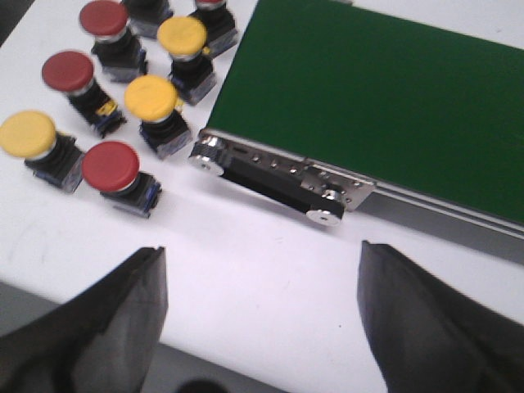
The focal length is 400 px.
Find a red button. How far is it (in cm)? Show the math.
Position in the image: (111, 164)
Edges: (82, 166), (138, 166)
Span in pixels = 138 - 82 = 56 px
Actual span: about 3.7 cm
Depth = focal length * actual span / span in pixels = 400 * 3.7 / 56 = 26.4 cm
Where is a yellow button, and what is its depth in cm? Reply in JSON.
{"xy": [28, 133], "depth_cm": 28.0}
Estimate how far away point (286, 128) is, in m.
0.291
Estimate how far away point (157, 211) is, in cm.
33.9
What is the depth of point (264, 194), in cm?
31.3
